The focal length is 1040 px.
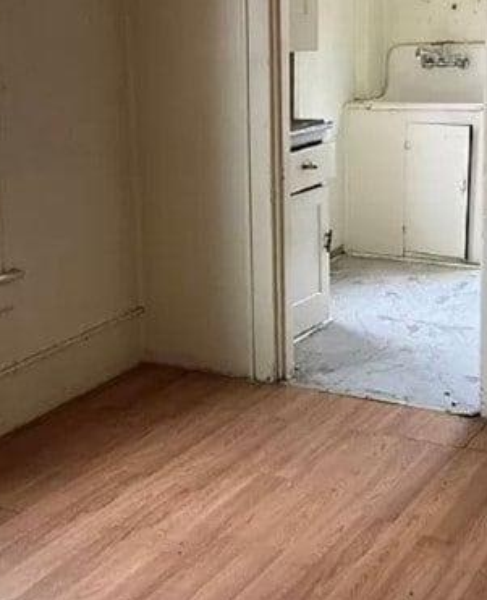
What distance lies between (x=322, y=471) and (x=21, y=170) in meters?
1.42

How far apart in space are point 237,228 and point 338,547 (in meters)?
1.50

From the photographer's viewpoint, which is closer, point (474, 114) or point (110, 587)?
point (110, 587)

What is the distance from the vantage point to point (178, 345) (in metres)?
4.28

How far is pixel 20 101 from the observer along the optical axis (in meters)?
3.51

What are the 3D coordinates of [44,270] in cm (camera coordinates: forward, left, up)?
(375, 72, 11)

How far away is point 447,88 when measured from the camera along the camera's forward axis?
234 inches

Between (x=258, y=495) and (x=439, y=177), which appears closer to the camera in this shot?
(x=258, y=495)

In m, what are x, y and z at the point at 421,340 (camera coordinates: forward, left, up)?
(4.49, -0.76, -0.17)

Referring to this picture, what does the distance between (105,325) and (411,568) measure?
1.77 metres

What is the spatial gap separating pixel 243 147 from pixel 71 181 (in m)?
0.66

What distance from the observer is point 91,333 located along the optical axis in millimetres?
4040

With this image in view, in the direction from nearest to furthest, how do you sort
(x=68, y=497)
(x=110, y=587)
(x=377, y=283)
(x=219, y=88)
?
(x=110, y=587) → (x=68, y=497) → (x=219, y=88) → (x=377, y=283)

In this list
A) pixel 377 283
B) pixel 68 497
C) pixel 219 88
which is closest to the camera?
pixel 68 497

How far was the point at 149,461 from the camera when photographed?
136 inches

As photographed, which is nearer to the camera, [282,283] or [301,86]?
[282,283]

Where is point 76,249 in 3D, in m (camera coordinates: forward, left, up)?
(3.90, 0.62, 0.19)

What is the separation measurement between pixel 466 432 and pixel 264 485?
773 millimetres

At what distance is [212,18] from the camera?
3828mm

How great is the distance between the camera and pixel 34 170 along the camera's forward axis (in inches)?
143

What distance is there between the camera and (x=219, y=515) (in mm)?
3082

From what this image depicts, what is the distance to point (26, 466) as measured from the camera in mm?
3418

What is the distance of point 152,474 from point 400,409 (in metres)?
0.96
